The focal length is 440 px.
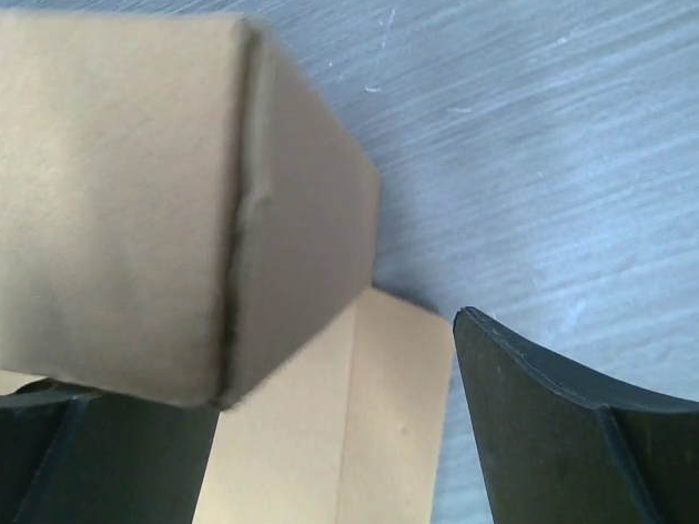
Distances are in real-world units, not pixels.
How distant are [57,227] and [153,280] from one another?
0.021m

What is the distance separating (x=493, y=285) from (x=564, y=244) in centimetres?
4.2

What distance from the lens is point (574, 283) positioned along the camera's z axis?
8.98 inches

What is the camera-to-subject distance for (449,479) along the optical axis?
0.251 meters

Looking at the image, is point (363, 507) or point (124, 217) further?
point (363, 507)

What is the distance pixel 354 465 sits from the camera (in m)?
0.260

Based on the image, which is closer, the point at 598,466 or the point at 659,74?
the point at 598,466

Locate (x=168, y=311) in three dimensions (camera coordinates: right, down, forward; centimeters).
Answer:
(-3.2, 0.9, 7.7)

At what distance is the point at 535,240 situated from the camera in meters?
0.229

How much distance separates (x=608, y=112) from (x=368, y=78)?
4.90 inches

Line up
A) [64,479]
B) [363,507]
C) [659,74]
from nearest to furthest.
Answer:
[64,479]
[659,74]
[363,507]

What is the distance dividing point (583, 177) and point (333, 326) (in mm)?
157

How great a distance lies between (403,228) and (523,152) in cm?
7.4

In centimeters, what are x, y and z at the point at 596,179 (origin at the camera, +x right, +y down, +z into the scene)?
(12.7, -4.3, 22.1)

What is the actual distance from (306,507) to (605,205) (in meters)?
0.245

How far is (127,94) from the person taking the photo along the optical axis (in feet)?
0.249

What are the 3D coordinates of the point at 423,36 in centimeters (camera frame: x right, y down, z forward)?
(3.9, -12.0, 22.9)

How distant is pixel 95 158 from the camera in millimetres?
78

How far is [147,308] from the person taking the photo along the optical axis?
0.078 meters

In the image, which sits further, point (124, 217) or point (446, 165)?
point (446, 165)

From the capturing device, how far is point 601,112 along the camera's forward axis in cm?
21.7

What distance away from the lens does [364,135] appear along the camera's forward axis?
23.9 cm

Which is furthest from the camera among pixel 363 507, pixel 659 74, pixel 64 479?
pixel 363 507
